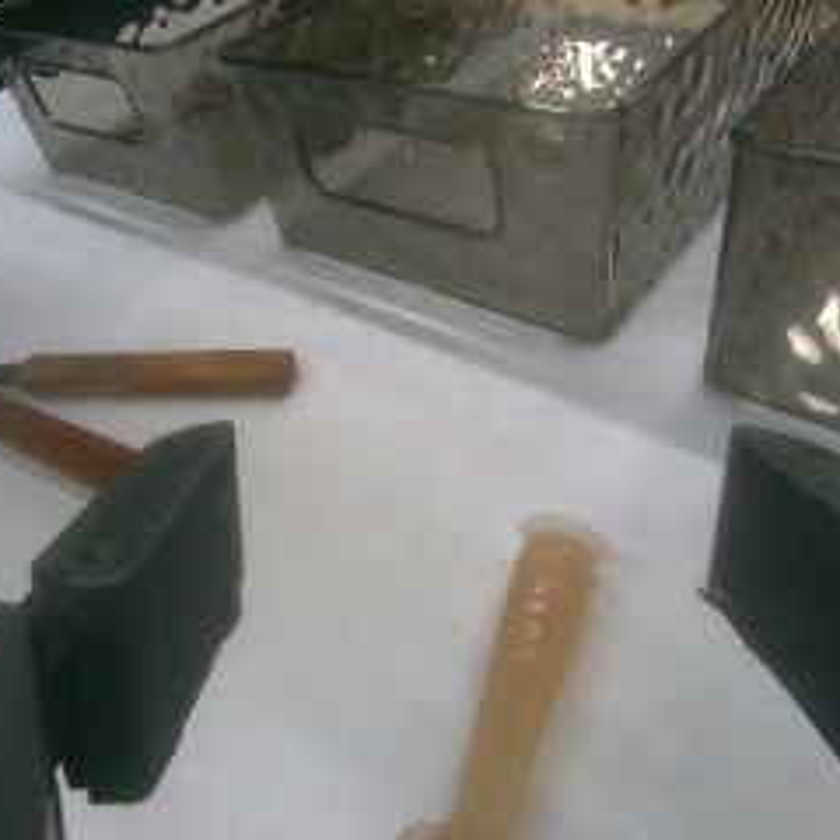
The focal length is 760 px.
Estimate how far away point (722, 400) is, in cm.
22.0
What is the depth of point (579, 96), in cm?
37.1
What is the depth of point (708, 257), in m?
0.267
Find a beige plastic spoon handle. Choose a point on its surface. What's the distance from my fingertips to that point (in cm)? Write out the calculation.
Where the fingertips would meet: at (468, 464), depth ≈ 11.2 cm
Beige plastic spoon handle: at (551, 582), depth ≈ 17.8 cm
Ahead = object depth - fingertip depth = 17.8 - 11.2 = 6.6 cm
Right of the fingertips ≈ 2.4 cm
Down from the fingertips ≈ 3.1 cm
Distance = sqrt(ahead^2 + right^2 + down^2) = sqrt(6.6^2 + 2.4^2 + 3.1^2) = 7.7 cm
